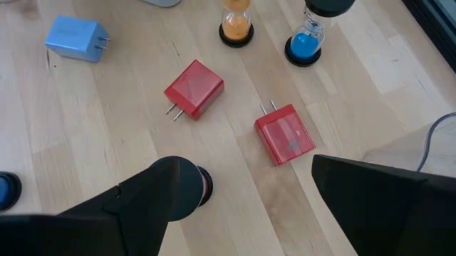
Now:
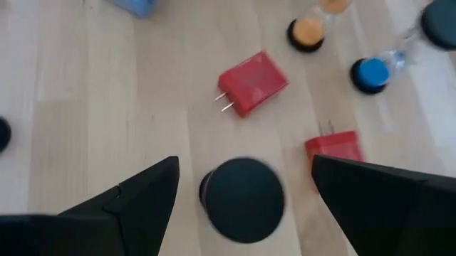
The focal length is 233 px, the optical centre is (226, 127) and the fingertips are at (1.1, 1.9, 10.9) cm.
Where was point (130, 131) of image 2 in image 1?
[108, 158]
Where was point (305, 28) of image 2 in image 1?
[230, 28]
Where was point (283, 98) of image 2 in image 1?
[228, 92]
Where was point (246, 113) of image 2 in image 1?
[195, 116]
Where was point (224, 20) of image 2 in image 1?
[163, 42]
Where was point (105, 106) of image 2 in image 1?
[84, 143]
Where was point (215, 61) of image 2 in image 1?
[163, 79]
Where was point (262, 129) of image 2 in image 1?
[215, 125]
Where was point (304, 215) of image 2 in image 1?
[267, 188]
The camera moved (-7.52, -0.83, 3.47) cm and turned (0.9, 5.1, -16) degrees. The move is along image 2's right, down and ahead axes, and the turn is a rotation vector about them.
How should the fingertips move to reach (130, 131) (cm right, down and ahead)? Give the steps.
Match in image 1: (108, 158)
Lens distortion: small
Corrected for the turn = (108, 158) rotated by (-0.9, -5.1, 16) degrees = (76, 125)
Disparity in x = 76 - 130 = -54 px
Pixels from centre = 76 - 226 = -150 px
Depth = (focal length · move right - pixels from centre · move ahead) / disparity = (233 · (-7.52) - (-150) · 3.47) / (-54) = (-1752.16 - (-520.5)) / (-54) = -1231.66 / (-54) = 22.8 cm
Right of the camera = (x - centre x) · depth / focal length = (130 - 226) · 22.8 / 233 = -9.4 cm
Down from the camera = (y - centre y) · depth / focal length = (131 - 127) · 22.8 / 233 = 0.4 cm
Offset = (right, down, depth) - fingertips = (-9.4, 0.4, 22.8) - (1.1, 1.9, 10.9) = (-10.5, -1.5, 11.9) cm
Between the fingers? no
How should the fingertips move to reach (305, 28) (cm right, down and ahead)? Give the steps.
Match in image 1: (230, 28)
Lens distortion: small
Corrected for the turn = (230, 28) rotated by (-0.9, -5.1, 16) degrees = (236, 35)
Disparity in x = 236 - 305 = -69 px
Pixels from centre = 236 - 226 = 10 px
Depth = (focal length · move right - pixels from centre · move ahead) / disparity = (233 · (-7.52) - 10 · 3.47) / (-69) = (-1752.16 - 34.7) / (-69) = -1786.86 / (-69) = 25.9 cm
Right of the camera = (x - centre x) · depth / focal length = (305 - 226) · 25.9 / 233 = 8.8 cm
Down from the camera = (y - centre y) · depth / focal length = (28 - 127) · 25.9 / 233 = -11.0 cm
Offset = (right, down, depth) - fingertips = (8.8, -11.0, 25.9) - (1.1, 1.9, 10.9) = (7.7, -12.9, 15.0) cm
Between the fingers? no
